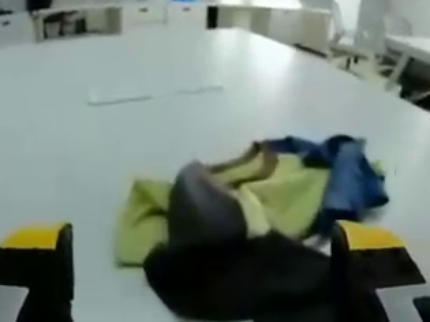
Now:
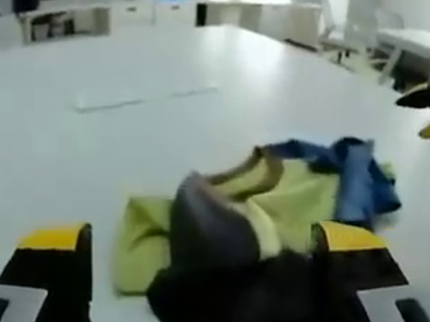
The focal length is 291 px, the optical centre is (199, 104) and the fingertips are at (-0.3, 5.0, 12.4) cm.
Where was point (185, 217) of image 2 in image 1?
[183, 199]
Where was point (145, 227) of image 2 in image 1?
[147, 207]
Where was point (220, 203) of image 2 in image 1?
[217, 189]
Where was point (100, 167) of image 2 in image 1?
[107, 154]
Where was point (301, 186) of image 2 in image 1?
[292, 177]
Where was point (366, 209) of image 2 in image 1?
[353, 201]
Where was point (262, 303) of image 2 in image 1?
[250, 279]
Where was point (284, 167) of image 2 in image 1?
[279, 160]
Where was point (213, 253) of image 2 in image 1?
[206, 231]
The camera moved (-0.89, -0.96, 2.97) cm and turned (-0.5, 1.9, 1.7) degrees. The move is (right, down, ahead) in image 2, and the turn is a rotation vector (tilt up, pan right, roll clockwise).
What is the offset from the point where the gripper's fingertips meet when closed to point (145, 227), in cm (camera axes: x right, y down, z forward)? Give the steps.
Match in image 1: (147, 207)
Lens distortion: too large to triangulate
Estimated depth: about 25.9 cm
Right of the camera: about -5.2 cm
Down from the camera: about 11.9 cm
From the fingertips = (right, down, depth) - fingertips = (-5.2, 11.9, 25.9) - (-0.3, 5.0, 12.4) = (-4.9, 6.9, 13.5) cm
Between the fingers? no
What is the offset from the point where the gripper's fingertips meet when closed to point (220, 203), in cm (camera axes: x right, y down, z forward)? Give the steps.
Match in image 1: (217, 189)
Lens distortion: too large to triangulate
Estimated depth: about 25.3 cm
Right of the camera: about 1.9 cm
Down from the camera: about 9.1 cm
From the fingertips = (right, down, depth) - fingertips = (1.9, 9.1, 25.3) - (-0.3, 5.0, 12.4) = (2.2, 4.1, 12.9) cm
Between the fingers? no
